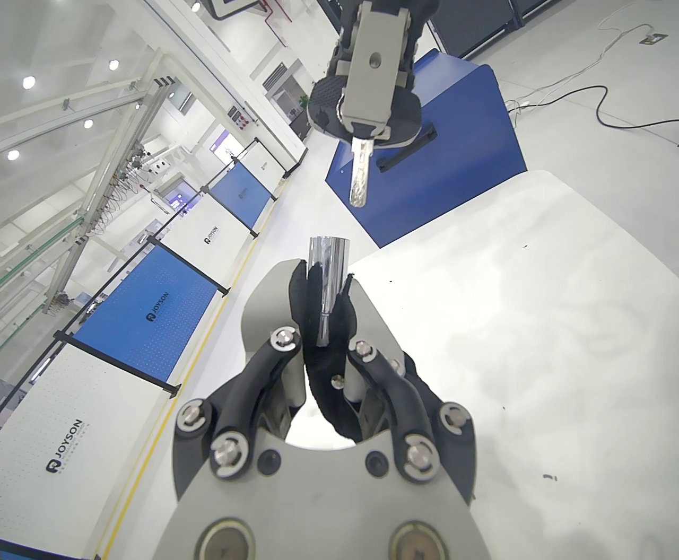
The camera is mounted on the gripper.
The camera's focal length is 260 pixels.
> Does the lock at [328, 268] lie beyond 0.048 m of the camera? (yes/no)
Yes.
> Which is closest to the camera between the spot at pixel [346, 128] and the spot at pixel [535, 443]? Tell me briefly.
Should be the spot at pixel [346, 128].
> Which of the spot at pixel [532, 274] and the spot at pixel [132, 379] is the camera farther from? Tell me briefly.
The spot at pixel [132, 379] is further.
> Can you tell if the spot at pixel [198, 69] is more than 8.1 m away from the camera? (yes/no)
No.
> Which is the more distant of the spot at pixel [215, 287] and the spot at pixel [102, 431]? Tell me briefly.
The spot at pixel [215, 287] is further away.
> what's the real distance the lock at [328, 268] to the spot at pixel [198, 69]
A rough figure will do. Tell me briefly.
roughly 6.1 m
